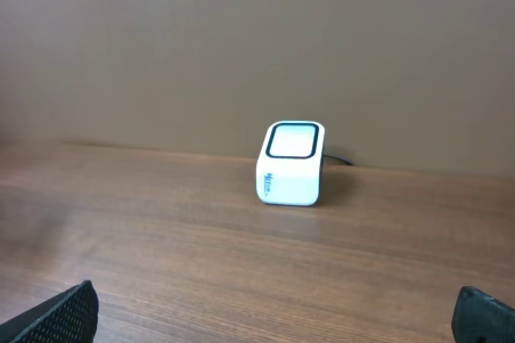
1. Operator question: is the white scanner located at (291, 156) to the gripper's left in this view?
No.
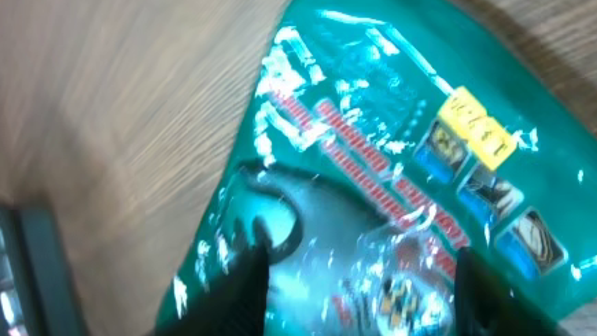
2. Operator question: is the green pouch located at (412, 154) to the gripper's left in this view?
No.
